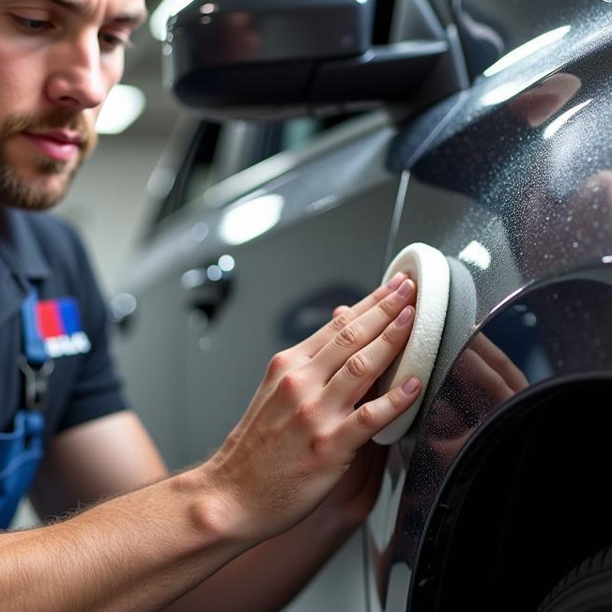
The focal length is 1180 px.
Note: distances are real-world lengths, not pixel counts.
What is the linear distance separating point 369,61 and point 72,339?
0.53 metres

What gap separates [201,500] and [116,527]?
0.07 meters

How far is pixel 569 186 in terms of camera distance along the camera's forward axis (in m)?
0.71

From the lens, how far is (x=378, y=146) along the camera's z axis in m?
1.15

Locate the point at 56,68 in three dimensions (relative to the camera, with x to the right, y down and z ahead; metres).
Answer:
(-0.24, -0.23, 1.16)

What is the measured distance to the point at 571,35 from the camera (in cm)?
85

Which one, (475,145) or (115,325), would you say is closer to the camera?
(475,145)

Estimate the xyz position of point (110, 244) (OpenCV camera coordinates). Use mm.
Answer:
(-1843, -579, 11075)

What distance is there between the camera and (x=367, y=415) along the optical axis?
2.83 feet

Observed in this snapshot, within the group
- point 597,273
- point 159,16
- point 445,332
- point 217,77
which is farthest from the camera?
point 159,16

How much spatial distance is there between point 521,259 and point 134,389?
138cm

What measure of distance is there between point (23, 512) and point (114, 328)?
18.5ft

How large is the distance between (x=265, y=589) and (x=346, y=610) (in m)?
0.12

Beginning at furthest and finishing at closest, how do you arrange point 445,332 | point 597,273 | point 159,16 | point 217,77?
point 159,16
point 217,77
point 445,332
point 597,273

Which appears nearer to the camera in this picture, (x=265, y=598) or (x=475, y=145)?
(x=475, y=145)

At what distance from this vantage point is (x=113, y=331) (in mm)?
2273

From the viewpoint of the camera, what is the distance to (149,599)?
2.89ft

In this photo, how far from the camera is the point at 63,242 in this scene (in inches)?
58.3

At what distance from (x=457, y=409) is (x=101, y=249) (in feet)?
34.1

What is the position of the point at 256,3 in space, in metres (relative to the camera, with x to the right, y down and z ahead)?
(-0.04, -0.27, 1.06)

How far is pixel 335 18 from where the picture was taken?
1.05 metres

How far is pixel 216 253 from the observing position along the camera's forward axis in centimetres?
157

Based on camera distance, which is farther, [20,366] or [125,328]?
[125,328]
